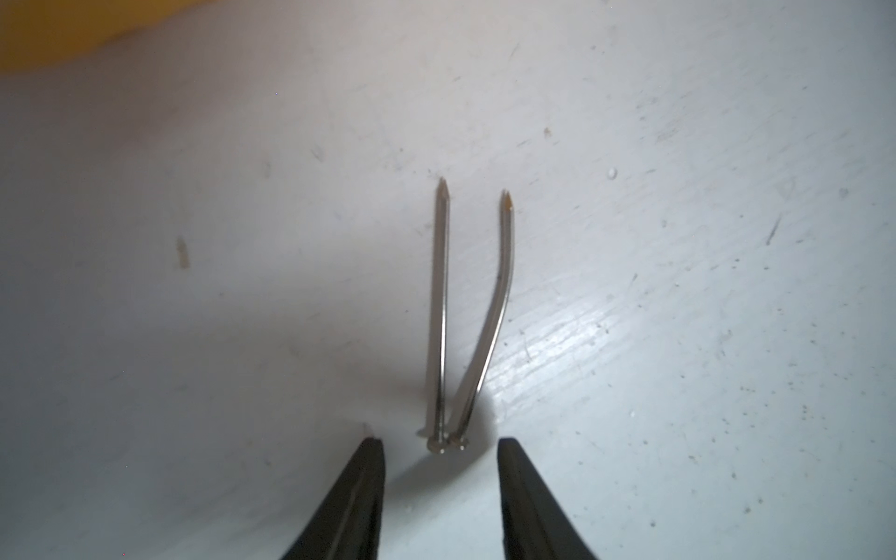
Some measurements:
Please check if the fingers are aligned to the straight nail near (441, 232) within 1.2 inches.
No.
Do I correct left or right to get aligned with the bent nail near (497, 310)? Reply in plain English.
Looks like right.
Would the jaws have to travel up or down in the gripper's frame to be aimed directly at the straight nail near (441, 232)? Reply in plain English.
It's up in the gripper's frame.
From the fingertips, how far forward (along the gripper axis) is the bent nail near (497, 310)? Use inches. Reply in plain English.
Around 0.8 inches to go.
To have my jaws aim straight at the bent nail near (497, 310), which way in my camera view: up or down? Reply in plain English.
Go up.
